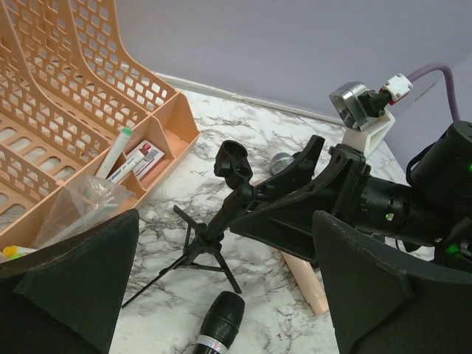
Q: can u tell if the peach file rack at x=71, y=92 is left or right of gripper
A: left
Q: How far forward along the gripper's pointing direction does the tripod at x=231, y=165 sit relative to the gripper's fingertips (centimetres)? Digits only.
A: 10.5
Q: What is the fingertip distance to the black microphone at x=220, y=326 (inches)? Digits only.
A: 9.4
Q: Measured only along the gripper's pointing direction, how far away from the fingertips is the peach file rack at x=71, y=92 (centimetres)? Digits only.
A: 30.7
